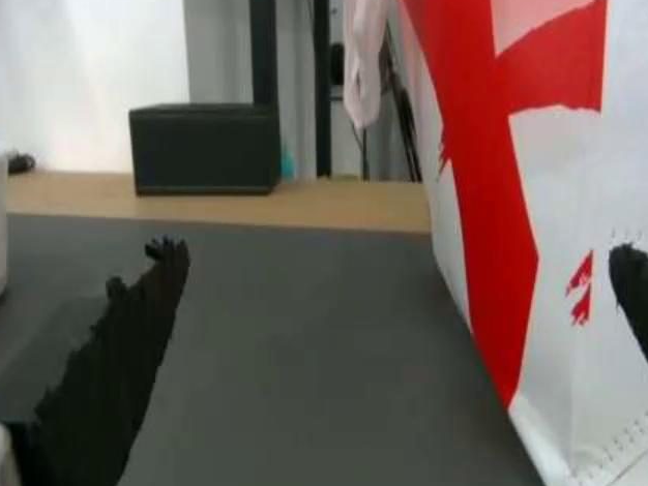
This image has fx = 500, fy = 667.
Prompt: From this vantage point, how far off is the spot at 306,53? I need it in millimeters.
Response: Roughly 1532mm

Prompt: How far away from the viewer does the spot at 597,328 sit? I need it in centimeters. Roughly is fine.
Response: Roughly 20cm

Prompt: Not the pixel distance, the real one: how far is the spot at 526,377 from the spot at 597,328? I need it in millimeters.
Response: Roughly 36mm

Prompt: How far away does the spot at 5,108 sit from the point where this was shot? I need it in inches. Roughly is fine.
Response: Roughly 38in

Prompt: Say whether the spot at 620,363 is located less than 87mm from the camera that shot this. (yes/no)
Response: No

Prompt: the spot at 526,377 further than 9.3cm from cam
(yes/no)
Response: Yes

